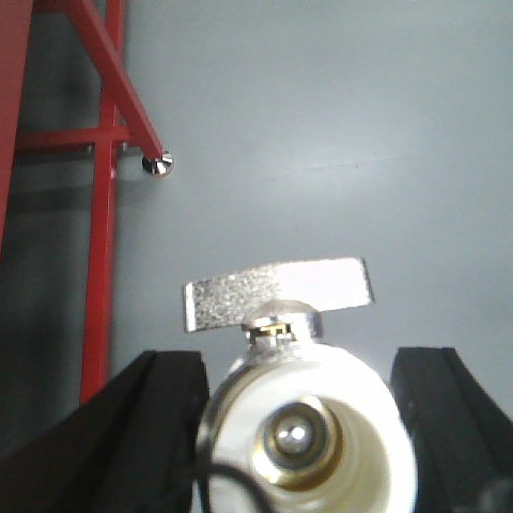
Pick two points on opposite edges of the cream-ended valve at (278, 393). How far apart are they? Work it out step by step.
True size ~ 3.7 cm
Edge pixels: (210, 399), (384, 384)
Size in pixels = sqrt((384 - 210)**2 + (399 - 384)**2) = 175 px
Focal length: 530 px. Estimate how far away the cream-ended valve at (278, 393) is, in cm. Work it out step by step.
Depth = focal length * true size / size in pixels = 530 * 3.7 / 175 = 11.2 cm
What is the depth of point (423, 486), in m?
0.099
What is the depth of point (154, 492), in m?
0.090
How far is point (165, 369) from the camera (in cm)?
13.1
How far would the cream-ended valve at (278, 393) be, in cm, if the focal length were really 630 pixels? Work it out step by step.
Depth = focal length * true size / size in pixels = 630 * 3.7 / 175 = 13.3 cm
